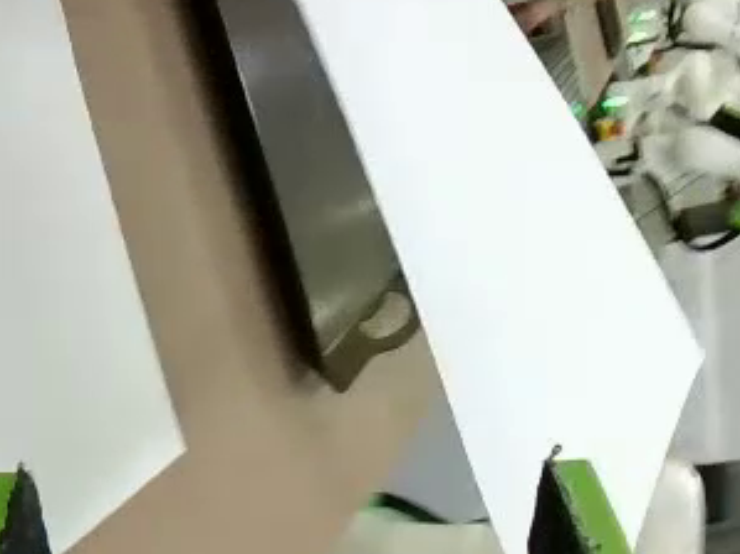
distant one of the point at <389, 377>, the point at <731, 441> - The point at <731, 441>
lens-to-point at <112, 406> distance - 0.47 meters
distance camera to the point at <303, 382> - 0.67 meters
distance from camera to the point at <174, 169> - 0.54 meters
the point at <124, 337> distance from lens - 0.49 meters
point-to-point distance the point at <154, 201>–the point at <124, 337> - 0.09 meters
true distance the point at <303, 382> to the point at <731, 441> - 2.27 meters
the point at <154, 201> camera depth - 0.52 meters
